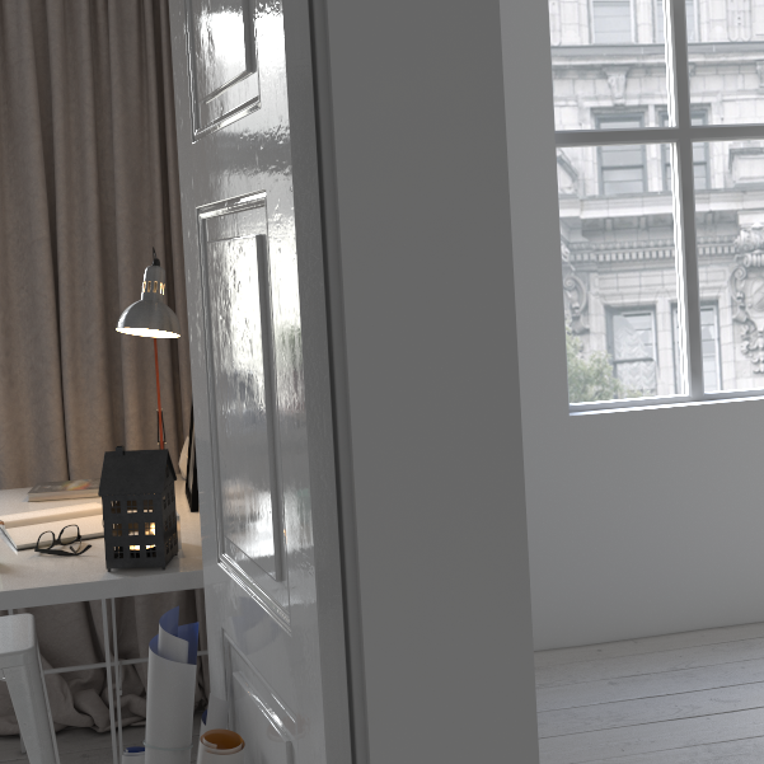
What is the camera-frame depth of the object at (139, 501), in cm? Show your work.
Opposite edges: (135, 450), (142, 568)
Real size across the view ~ 24.8 cm
Apparent size = sqrt((142 - 135)**2 + (568 - 450)**2) = 118 px
Focal length ~ 1130 px
Depth = focal length * real size / apparent size = 1130 * 24.8 / 118 = 237.5 cm
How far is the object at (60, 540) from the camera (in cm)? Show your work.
Opposite edges: (34, 547), (91, 547)
Real size across the view ~ 12.6 cm
Apparent size = 91 - 34 = 57 px
Depth = focal length * real size / apparent size = 1130 * 12.6 / 57 = 249.8 cm
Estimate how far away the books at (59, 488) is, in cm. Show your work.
Opposite edges: (28, 492), (99, 487)
Real size across the view ~ 19.8 cm
Apparent size = sqrt((99 - 28)**2 + (492 - 487)**2) = 71 px
Depth = focal length * real size / apparent size = 1130 * 19.8 / 71 = 315.1 cm
